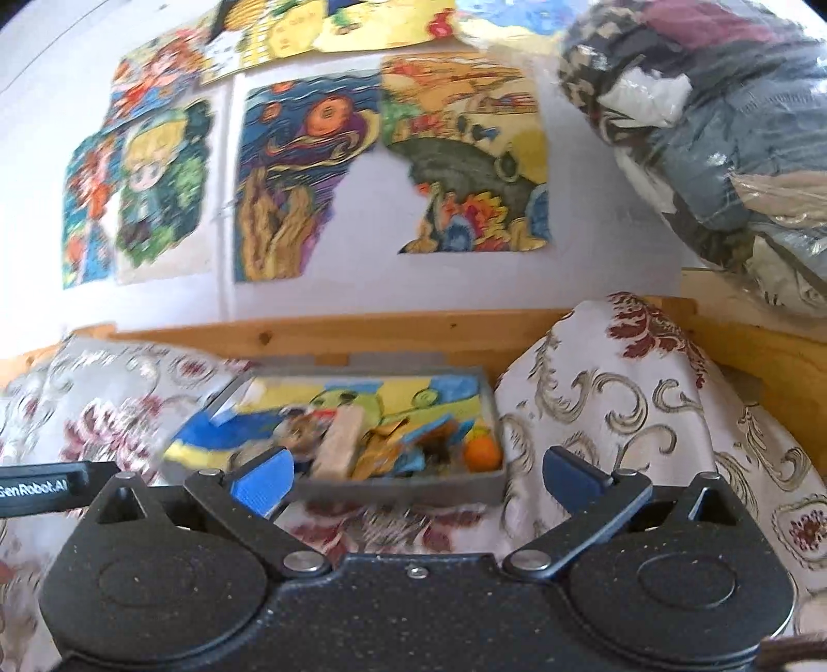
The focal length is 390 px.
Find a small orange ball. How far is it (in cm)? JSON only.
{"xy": [482, 455], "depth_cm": 33.2}
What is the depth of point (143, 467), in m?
0.345
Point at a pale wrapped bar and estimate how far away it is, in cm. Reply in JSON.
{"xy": [339, 448], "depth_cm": 37.0}
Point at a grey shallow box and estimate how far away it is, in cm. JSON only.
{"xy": [398, 487], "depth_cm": 31.7}
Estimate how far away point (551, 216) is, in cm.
57.2
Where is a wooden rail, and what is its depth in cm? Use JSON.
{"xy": [393, 331], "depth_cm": 55.1}
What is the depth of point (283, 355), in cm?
56.7
